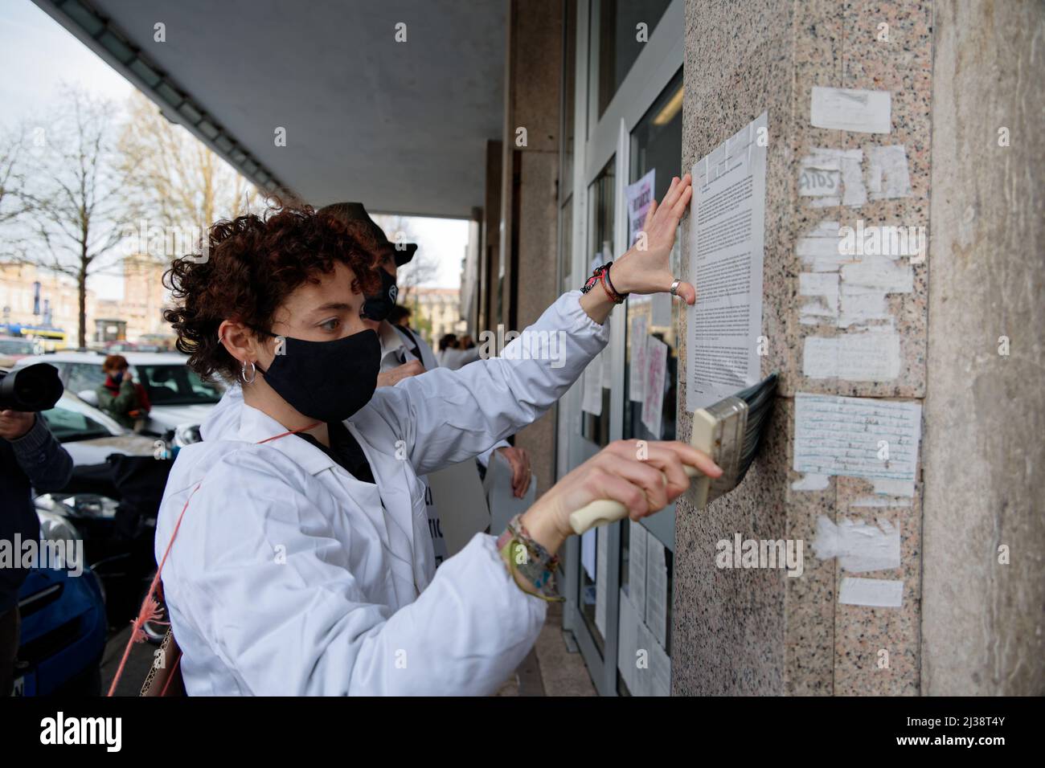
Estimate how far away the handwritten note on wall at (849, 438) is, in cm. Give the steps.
Edges: (793, 445), (919, 445)
True size ≈ 23.0 cm
Size in pixels = 919 - 793 = 126 px
Focal length ≈ 680 px
Depth = focal length · true size / size in pixels = 680 · 23.0 / 126 = 124.1 cm
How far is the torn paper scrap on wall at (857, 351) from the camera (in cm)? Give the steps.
Edges: (802, 357), (900, 352)
True size ≈ 17.9 cm
Size in pixels = √((900 - 802)² + (357 - 352)²) = 98 px
Depth = focal length · true size / size in pixels = 680 · 17.9 / 98 = 124.2 cm
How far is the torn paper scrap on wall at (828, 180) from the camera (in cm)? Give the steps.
Edges: (798, 179), (864, 179)
True size ≈ 11.9 cm
Size in pixels = 864 - 798 = 66 px
Depth = focal length · true size / size in pixels = 680 · 11.9 / 66 = 122.6 cm
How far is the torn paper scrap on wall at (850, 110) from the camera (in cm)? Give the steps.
Edges: (810, 107), (891, 113)
True size ≈ 14.8 cm
Size in pixels = √((891 - 810)² + (113 - 107)²) = 81 px
Depth = focal length · true size / size in pixels = 680 · 14.8 / 81 = 124.2 cm
